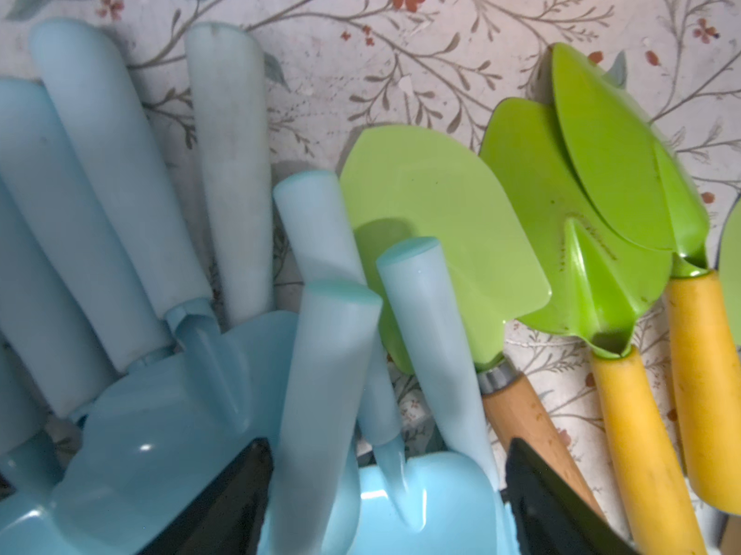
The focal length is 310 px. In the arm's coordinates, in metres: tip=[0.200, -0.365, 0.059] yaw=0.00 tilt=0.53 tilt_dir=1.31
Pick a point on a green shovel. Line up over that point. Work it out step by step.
Green shovel: at (641, 191)
Where the gripper would land: (376, 417)
Offset right in the image ≈ 0.104 m
Offset up in the image ≈ 0.083 m
Image right, in the arm's axes = (cos(yaw), sin(yaw)) = (cos(0.00), sin(0.00)) = (1.000, 0.000)
Image up, in the arm's axes = (-sin(yaw), cos(yaw)) = (0.000, 1.000)
Move = offset right × image right + offset up × image up = 0.104 × (1.000, 0.000) + 0.083 × (0.000, 1.000) = (0.104, 0.083) m
New position = tip + move = (0.200, -0.365) + (0.104, 0.083) = (0.304, -0.282) m
Distance to move = √(0.104² + 0.083²) = 0.133 m
Already lined up (within 0.02 m)? 0.133 ≥ 0.02, so no
